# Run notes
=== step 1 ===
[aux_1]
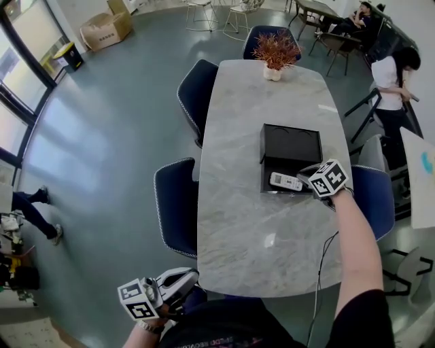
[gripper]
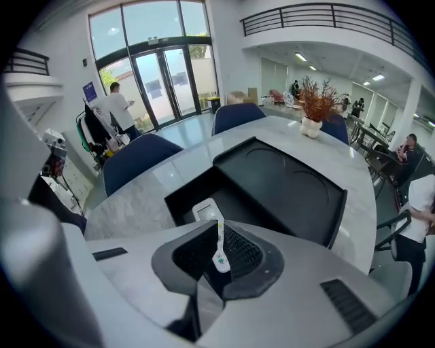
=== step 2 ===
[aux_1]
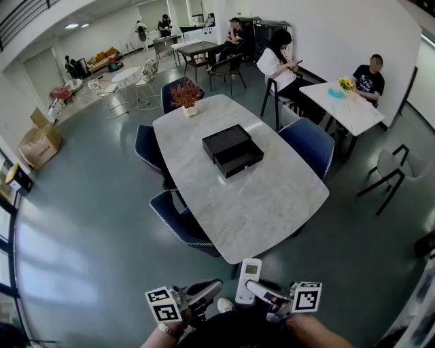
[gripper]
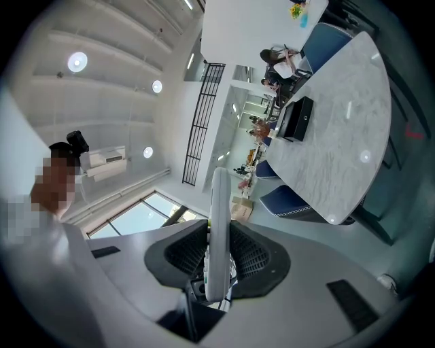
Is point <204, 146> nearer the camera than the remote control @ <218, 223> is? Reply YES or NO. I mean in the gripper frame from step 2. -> NO
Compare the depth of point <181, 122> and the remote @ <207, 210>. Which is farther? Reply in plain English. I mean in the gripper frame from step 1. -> In terms of distance to the camera, between point <181, 122> and the remote @ <207, 210> the larger belongs to point <181, 122>.
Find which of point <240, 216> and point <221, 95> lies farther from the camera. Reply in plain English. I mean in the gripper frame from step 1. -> Between point <240, 216> and point <221, 95>, the object deeper in the scene is point <221, 95>.
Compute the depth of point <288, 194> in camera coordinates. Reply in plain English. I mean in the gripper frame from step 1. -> The depth of point <288, 194> is 5.5in.
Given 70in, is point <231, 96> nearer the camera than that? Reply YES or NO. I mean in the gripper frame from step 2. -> NO
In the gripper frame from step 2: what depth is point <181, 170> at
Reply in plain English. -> The camera sees point <181, 170> at a depth of 210.0in.
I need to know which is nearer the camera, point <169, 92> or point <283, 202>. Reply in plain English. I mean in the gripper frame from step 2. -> Of the two, point <169, 92> and point <283, 202>, the one nearest the camera is point <283, 202>.
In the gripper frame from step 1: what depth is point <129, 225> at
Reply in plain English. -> Seen from the camera, point <129, 225> lies at a depth of 7.8in.
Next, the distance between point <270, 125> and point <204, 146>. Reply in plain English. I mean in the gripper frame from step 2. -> The direct distance between point <270, 125> and point <204, 146> works out to 138.6in.
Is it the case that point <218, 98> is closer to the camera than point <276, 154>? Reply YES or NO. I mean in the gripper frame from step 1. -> NO
